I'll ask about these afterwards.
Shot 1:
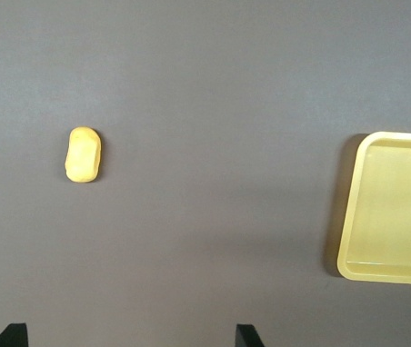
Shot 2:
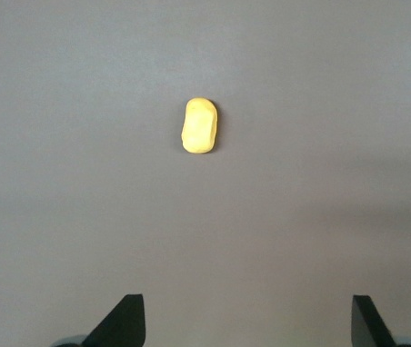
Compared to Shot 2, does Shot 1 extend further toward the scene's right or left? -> right
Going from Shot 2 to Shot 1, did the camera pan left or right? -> right
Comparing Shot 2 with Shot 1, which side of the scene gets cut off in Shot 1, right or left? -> left
